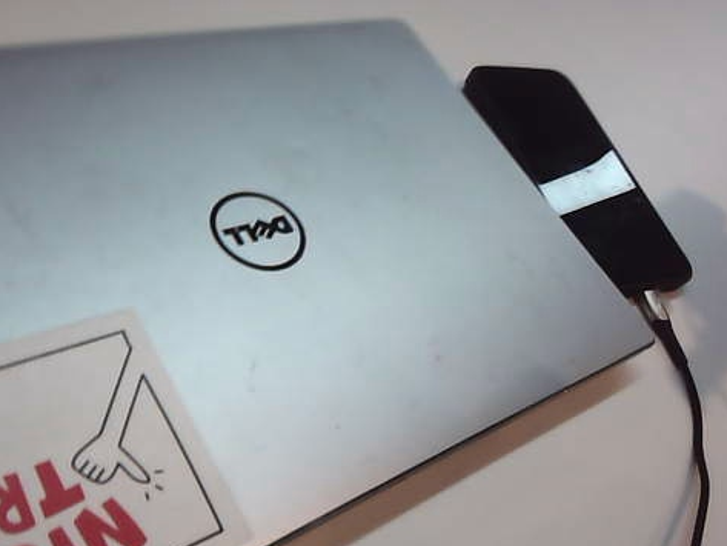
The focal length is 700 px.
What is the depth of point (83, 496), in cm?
20.7
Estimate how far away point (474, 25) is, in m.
0.460
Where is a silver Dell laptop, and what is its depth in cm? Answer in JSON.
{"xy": [154, 297], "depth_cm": 25.1}
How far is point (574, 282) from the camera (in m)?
0.332
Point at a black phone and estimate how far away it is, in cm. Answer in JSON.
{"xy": [532, 106], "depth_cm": 41.4}
